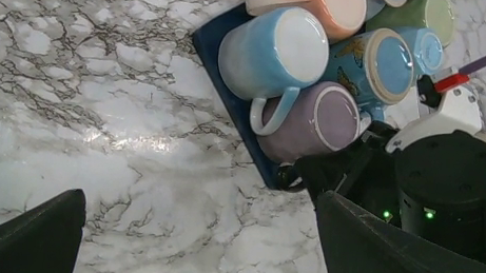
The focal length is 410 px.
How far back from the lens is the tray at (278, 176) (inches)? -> 19.5 inches.
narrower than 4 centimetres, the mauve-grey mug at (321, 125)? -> Nope.
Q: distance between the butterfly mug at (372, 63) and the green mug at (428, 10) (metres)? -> 0.180 metres.
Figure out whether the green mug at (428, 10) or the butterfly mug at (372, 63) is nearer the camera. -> The butterfly mug.
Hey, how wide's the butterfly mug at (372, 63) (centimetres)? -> 9.4 centimetres.
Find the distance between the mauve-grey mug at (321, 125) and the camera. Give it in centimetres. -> 42.4 centimetres.
